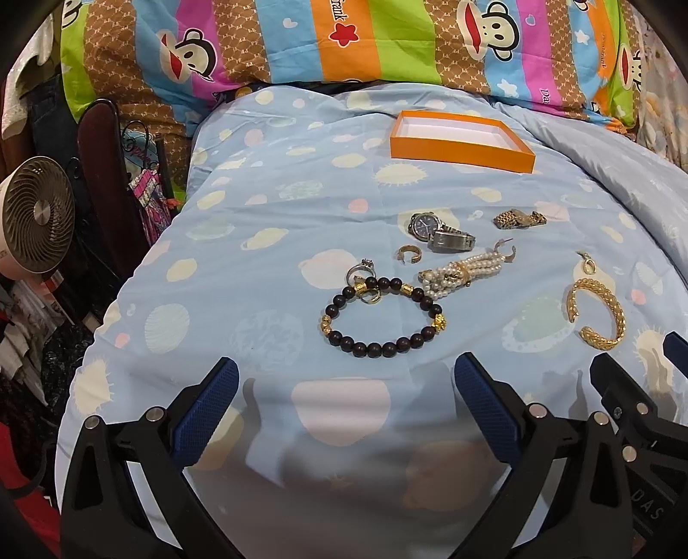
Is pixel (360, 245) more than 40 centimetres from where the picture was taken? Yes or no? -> No
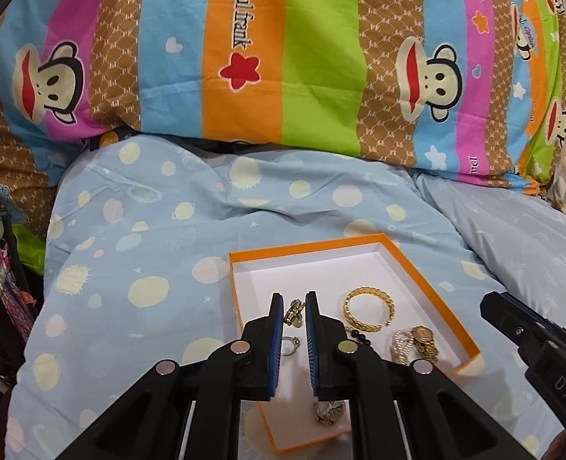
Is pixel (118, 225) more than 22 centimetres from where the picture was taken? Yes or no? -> Yes
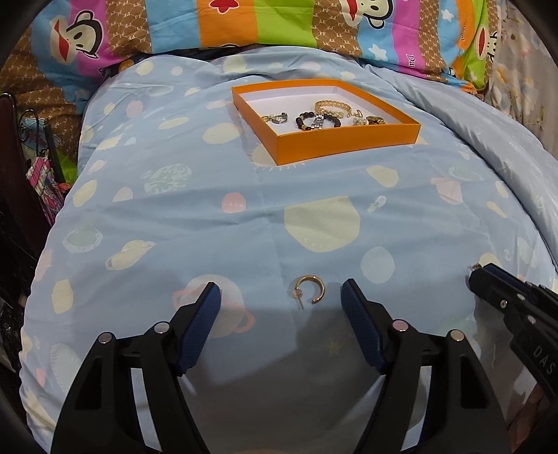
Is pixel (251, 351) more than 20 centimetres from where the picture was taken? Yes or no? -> No
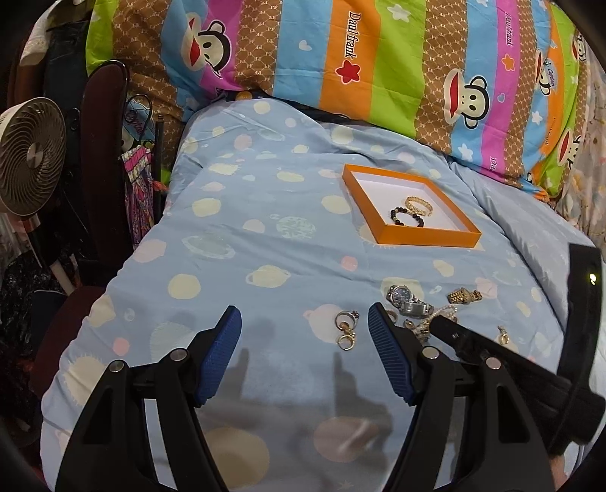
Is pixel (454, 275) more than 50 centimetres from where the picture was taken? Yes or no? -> No
